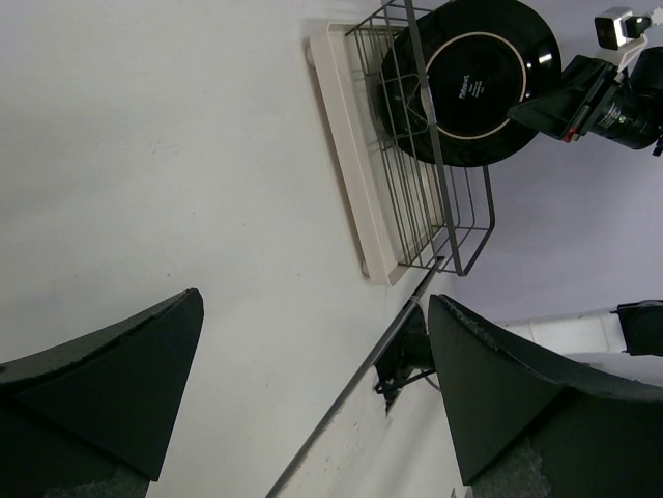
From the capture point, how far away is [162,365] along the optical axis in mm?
116

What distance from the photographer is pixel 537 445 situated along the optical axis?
0.072 metres

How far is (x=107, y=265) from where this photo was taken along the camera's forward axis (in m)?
0.320

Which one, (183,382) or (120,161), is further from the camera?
(120,161)

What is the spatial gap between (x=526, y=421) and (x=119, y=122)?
1.179 ft

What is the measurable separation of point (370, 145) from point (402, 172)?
0.291ft

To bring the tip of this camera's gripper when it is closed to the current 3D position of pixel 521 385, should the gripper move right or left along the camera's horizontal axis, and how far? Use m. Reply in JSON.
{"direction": "right", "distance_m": 0.043}

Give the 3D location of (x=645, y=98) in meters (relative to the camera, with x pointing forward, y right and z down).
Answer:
(0.520, 0.410, -0.199)

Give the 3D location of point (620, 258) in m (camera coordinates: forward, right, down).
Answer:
(0.762, 0.551, 0.014)

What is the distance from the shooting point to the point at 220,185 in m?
0.416

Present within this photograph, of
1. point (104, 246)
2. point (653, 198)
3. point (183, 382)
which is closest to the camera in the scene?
point (183, 382)

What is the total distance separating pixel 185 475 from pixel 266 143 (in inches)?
13.95

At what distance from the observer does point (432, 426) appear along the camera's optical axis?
0.868m

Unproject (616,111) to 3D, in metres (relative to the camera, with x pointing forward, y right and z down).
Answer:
(0.510, 0.365, -0.178)

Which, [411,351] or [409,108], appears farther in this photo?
[411,351]

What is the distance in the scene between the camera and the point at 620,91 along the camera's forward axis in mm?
506

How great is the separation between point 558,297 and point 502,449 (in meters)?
0.893

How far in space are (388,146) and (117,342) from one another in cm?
60.9

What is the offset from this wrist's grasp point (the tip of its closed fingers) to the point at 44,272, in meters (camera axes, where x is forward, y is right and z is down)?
(0.135, -0.197, -0.003)

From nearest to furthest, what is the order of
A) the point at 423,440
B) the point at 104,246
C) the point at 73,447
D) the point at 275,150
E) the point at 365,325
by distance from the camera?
the point at 73,447, the point at 104,246, the point at 275,150, the point at 365,325, the point at 423,440

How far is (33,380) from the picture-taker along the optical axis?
0.069 meters

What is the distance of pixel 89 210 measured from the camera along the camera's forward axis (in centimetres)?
31.1

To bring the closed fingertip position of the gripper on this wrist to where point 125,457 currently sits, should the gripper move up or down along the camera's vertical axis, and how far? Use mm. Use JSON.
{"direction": "down", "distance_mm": 32}

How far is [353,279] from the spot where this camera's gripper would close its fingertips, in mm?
478

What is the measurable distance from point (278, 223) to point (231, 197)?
7.5 centimetres

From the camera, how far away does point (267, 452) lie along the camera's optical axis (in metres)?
0.459

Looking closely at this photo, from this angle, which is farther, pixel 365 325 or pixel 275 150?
pixel 365 325
